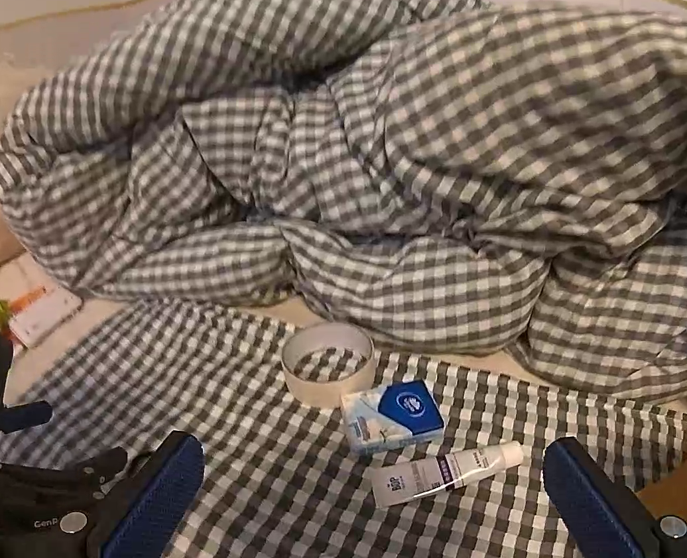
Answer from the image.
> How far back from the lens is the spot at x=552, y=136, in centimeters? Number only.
26.4
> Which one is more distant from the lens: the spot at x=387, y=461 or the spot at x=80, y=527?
spot at x=387, y=461
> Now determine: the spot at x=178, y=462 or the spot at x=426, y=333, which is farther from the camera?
spot at x=426, y=333
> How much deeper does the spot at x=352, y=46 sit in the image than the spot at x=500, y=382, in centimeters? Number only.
5.4
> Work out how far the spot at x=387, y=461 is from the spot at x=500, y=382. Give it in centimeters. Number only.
12.4
